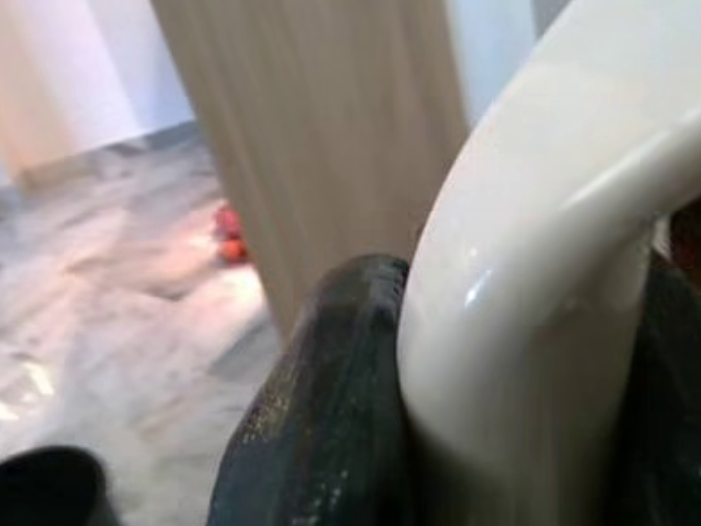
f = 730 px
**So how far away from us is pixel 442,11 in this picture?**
46.6 inches.

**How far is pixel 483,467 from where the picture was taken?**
2.5 inches.

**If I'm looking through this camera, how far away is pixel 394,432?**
2.5 inches.

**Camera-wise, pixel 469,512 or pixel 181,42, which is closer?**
Pixel 469,512.

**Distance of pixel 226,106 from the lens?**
48.4 inches.

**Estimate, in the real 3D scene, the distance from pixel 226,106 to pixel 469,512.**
47.8 inches.

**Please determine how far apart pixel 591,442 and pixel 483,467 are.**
0.4 inches.

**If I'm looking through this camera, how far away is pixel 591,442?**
2.4 inches.

